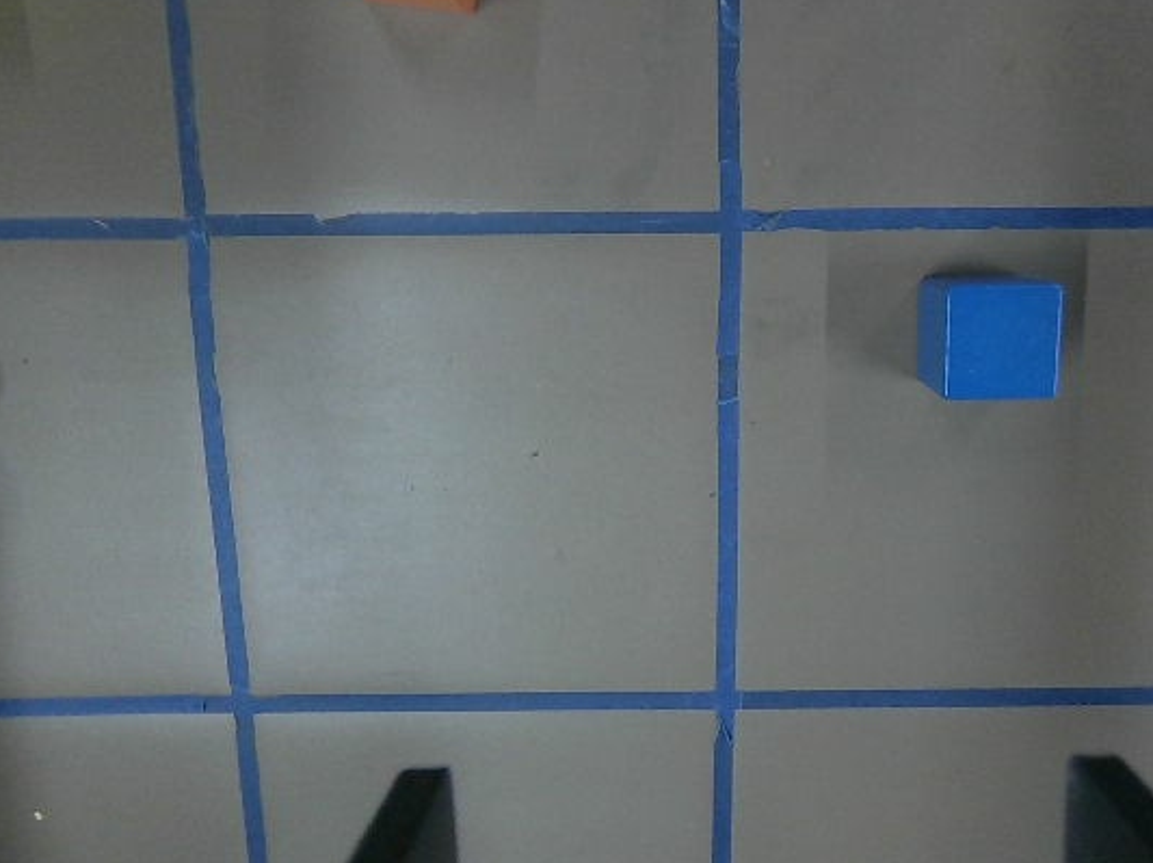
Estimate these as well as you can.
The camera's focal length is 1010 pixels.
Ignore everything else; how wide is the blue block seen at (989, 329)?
6.0 centimetres.
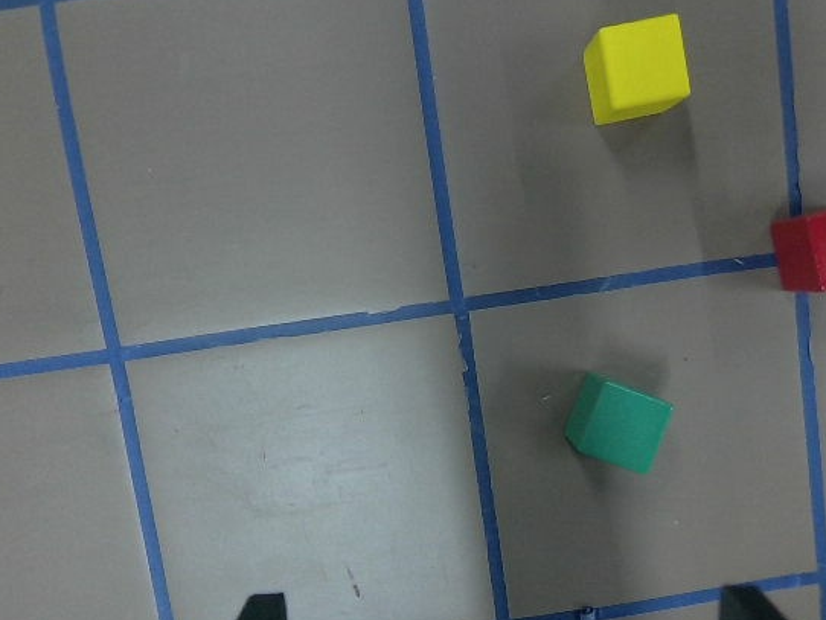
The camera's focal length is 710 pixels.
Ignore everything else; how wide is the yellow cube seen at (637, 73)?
5.9 centimetres.
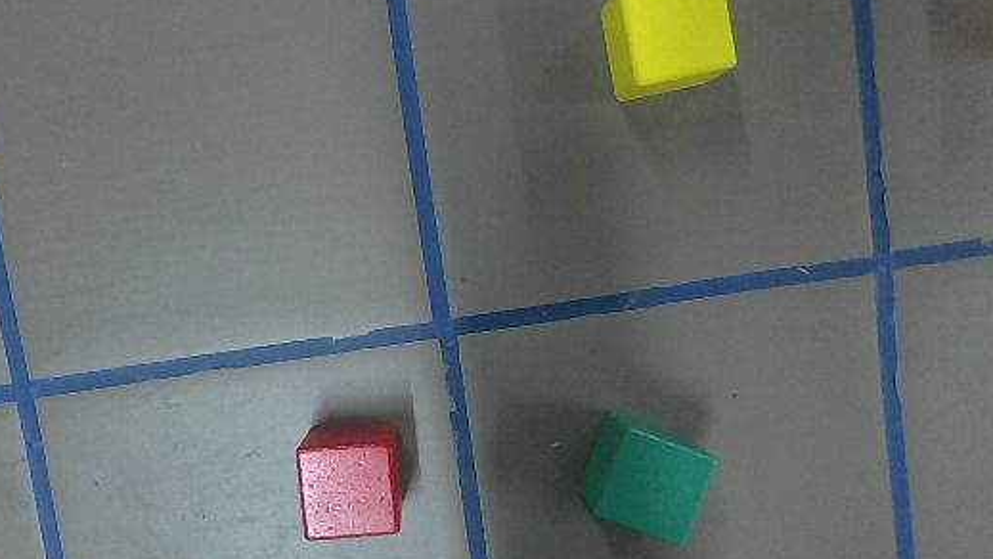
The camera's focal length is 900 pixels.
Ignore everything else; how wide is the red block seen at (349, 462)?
5.0 centimetres.
